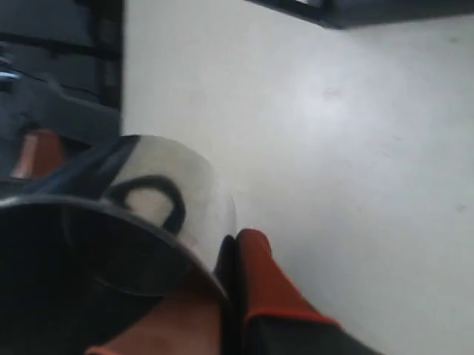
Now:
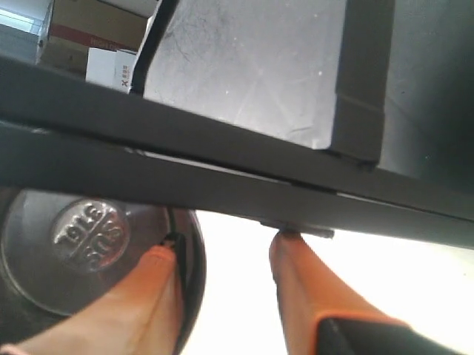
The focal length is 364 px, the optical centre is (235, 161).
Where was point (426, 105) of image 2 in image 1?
out of view
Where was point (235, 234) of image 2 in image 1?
[284, 69]
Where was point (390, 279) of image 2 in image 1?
out of view
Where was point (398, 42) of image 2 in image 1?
out of view
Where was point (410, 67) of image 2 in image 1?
out of view
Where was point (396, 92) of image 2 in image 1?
out of view
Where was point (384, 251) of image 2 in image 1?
out of view
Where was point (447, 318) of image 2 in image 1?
out of view
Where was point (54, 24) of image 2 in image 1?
out of view
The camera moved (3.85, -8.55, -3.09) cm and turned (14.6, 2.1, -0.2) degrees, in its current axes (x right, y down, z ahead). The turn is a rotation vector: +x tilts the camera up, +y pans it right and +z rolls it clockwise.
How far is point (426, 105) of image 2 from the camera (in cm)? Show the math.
Match in image 1: out of view, so can't triangulate
Depth by eye ~ 26.4 cm
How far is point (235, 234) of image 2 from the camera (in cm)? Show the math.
Match in image 1: (284, 69)
Lens distortion: small
Corrected for the turn = (284, 69) rotated by (-14.6, -2.1, 0.2) degrees = (269, 164)
Shift in y = 164 - 234 = -70 px
Pixels from centre = 164 - 161 = 3 px
Depth = (focal length * move down - pixels from centre * move ahead) / shift = (364 * (-8.55) - 3 * (-3.09)) / (-70) = (-3112.2 - (-9.27)) / (-70) = -3102.93 / (-70) = 44.3 cm
